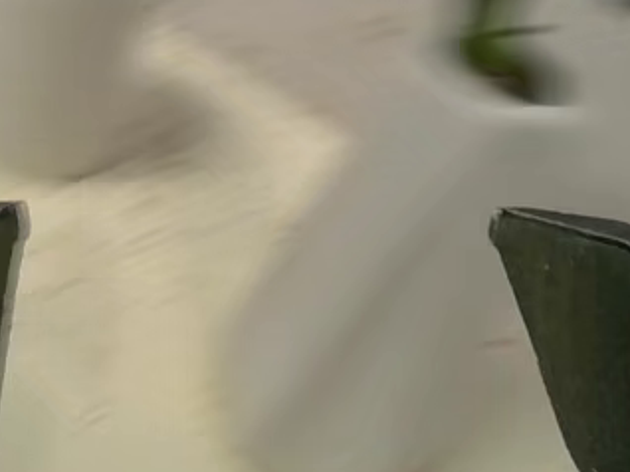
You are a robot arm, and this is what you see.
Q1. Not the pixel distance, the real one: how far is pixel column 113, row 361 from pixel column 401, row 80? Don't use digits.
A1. five inches

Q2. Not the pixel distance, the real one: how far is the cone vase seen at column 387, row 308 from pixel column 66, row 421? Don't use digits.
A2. four inches

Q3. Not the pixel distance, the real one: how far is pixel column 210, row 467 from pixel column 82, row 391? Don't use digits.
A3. two inches

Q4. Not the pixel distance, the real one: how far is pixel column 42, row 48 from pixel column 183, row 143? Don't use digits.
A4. four inches

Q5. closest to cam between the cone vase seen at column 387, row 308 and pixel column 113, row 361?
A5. the cone vase seen at column 387, row 308

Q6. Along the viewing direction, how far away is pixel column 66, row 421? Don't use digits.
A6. nine inches

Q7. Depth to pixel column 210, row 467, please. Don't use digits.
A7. ten inches

